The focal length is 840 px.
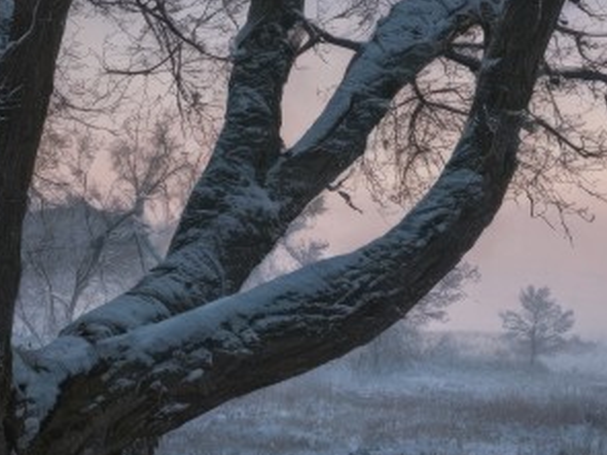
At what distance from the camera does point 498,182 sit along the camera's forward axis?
4196 mm

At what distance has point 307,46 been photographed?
6.51m

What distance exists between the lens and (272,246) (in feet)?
16.7

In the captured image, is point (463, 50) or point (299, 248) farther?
point (299, 248)

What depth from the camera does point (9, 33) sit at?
4.31 meters

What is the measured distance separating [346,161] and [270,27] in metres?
1.09

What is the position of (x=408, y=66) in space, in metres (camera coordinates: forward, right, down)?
(5.34, 0.67, -1.03)

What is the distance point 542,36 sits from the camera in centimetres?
408

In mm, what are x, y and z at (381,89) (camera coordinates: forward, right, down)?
(5263, 494, -869)

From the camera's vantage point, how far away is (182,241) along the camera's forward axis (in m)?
5.04

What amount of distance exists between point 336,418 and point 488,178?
1379 centimetres

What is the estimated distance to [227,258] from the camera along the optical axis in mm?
4929

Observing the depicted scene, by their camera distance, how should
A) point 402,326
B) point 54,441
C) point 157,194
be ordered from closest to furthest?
point 54,441 → point 157,194 → point 402,326

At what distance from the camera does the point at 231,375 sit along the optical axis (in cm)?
403

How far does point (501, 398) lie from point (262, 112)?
54.9 feet

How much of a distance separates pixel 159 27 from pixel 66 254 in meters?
23.2

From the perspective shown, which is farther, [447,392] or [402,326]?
[402,326]

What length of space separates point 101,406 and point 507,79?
8.07ft

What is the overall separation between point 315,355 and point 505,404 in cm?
1433

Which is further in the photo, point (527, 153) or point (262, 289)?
point (527, 153)

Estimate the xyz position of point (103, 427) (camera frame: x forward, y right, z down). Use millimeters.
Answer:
(3954, -907, 906)

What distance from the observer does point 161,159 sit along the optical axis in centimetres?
1876

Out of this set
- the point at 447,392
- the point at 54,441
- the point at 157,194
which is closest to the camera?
the point at 54,441
